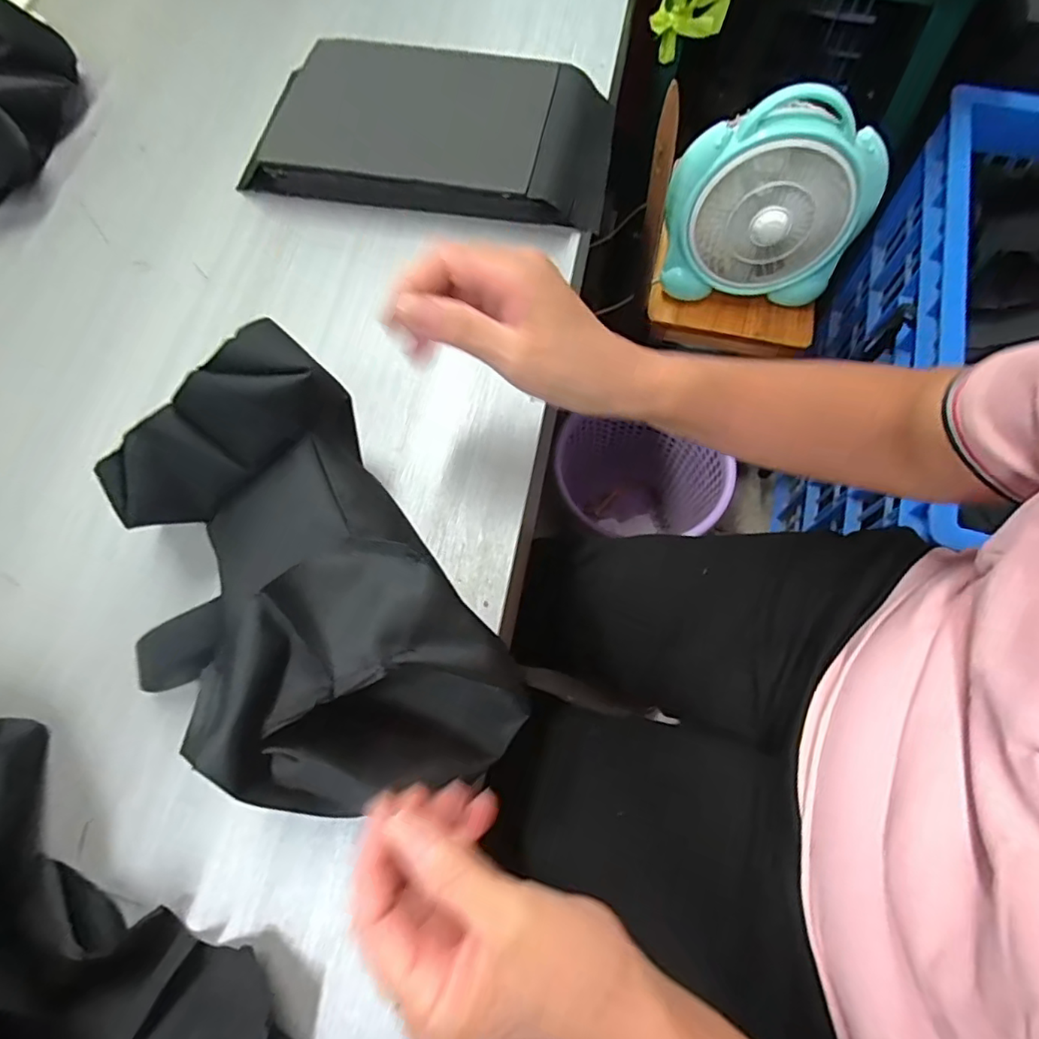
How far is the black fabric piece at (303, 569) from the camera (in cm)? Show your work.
Edge pixels: (218, 347), (484, 775)
True size ≈ 26.2 cm
Apparent size = √((484 − 218)² + (775 − 347)²) = 504 px
Focal length ≈ 590 px
Distance = focal length × true size / apparent size = 590 × 26.2 / 504 = 30.7 cm
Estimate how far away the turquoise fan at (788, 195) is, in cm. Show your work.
Edge pixels: (666, 192), (884, 191)
True size ≈ 26.9 cm
Apparent size = √((884 − 666)² + (192 − 191)²) = 218 px
Distance = focal length × true size / apparent size = 590 × 26.9 / 218 = 72.8 cm
